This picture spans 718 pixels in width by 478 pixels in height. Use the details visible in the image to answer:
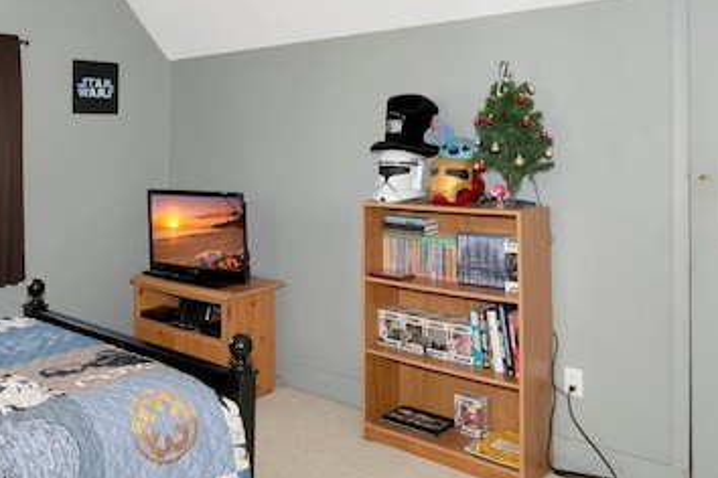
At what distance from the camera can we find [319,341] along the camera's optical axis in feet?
14.0

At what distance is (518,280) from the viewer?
3.15m

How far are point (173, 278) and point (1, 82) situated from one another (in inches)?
62.2

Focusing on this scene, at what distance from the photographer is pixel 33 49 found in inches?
155

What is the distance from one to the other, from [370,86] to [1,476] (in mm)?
2845

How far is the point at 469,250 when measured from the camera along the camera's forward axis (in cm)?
341

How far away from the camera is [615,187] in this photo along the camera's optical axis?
10.6 ft

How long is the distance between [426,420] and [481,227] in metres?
1.00

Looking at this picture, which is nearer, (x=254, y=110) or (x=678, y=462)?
(x=678, y=462)

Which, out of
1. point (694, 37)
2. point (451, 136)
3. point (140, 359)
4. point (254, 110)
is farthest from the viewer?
point (254, 110)

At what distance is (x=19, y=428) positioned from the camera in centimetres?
183

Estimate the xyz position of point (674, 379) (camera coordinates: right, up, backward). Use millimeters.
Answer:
(1278, -576, -3166)

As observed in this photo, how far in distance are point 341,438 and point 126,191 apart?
7.32 feet

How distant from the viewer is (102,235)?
4424 millimetres

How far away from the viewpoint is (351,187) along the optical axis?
4036 millimetres

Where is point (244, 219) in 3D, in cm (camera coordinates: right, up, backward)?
(-69, 12, -404)

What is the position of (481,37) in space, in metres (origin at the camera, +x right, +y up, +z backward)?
(0.59, 1.01, -3.53)

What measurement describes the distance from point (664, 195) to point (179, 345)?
274cm

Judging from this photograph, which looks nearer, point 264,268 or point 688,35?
point 688,35

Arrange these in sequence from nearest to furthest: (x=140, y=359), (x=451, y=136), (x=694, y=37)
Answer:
(x=140, y=359) → (x=694, y=37) → (x=451, y=136)

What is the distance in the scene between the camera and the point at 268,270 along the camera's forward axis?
445 centimetres

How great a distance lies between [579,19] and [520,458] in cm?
196
